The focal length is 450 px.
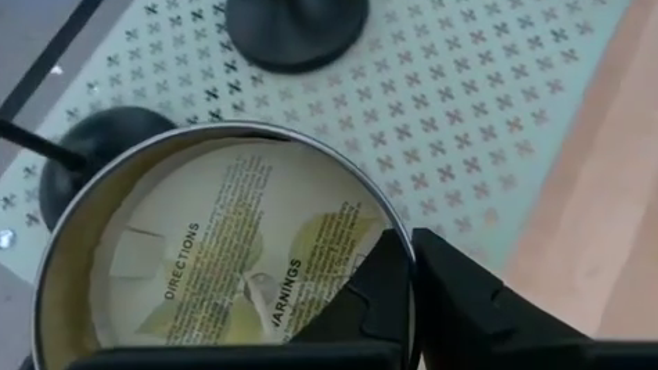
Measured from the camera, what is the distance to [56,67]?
1.363m

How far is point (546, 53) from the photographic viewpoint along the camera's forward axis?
175 millimetres

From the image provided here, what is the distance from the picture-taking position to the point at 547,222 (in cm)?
28.9

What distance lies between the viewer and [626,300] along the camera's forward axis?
27.2 centimetres

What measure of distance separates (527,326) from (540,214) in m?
0.259

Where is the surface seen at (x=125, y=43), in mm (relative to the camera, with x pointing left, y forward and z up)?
(93, 209, 65)

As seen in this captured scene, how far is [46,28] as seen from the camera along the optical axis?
4.618ft

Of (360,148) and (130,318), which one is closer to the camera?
(130,318)

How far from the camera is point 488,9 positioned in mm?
184

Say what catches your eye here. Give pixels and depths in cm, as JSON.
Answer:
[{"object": "scented-candle tin", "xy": [214, 280], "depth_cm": 11.9}]

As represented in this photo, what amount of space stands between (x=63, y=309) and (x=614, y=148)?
32.0 cm

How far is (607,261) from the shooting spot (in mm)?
278

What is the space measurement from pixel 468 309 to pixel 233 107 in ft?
0.495

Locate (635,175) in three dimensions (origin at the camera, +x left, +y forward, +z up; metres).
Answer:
(-0.206, 0.286, 0.006)

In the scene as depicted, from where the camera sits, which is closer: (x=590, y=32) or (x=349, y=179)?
(x=349, y=179)

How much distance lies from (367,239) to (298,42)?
0.351 ft

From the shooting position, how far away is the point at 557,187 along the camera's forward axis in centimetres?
29.3

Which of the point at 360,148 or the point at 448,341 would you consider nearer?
the point at 448,341
